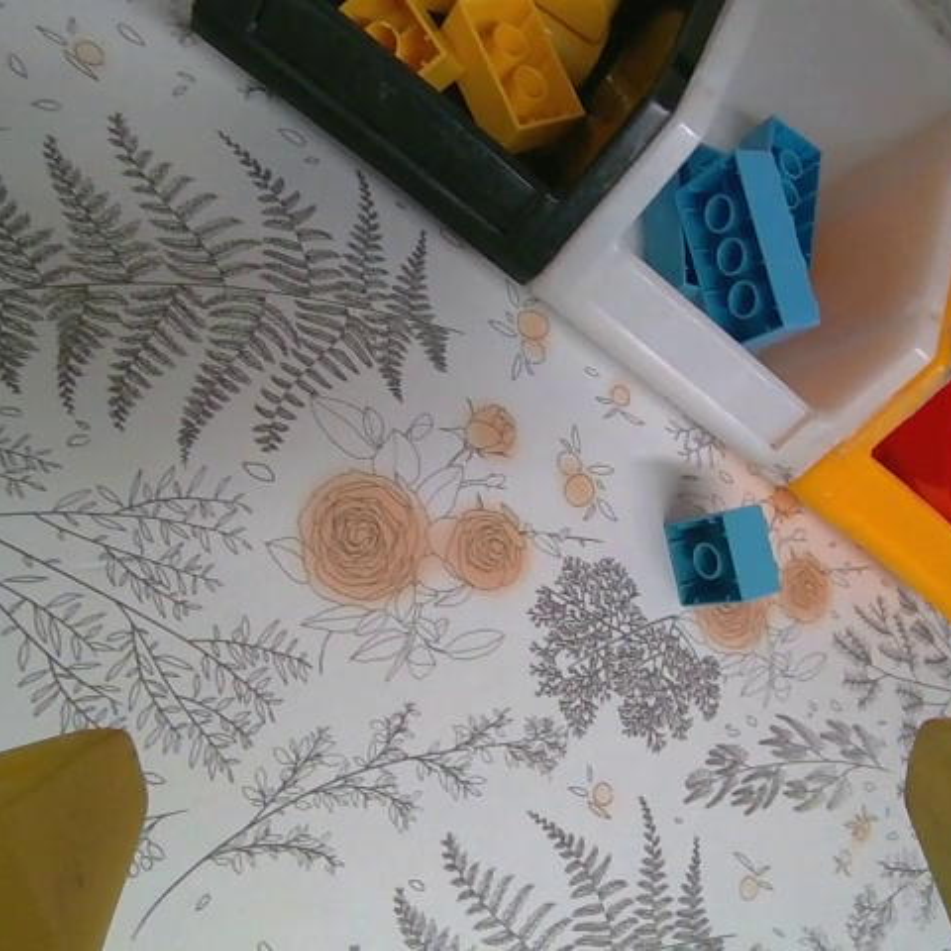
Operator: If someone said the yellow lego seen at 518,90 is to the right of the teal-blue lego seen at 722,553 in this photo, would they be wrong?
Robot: yes
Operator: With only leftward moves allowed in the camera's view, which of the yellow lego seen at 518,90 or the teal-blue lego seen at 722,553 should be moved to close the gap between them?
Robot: the teal-blue lego
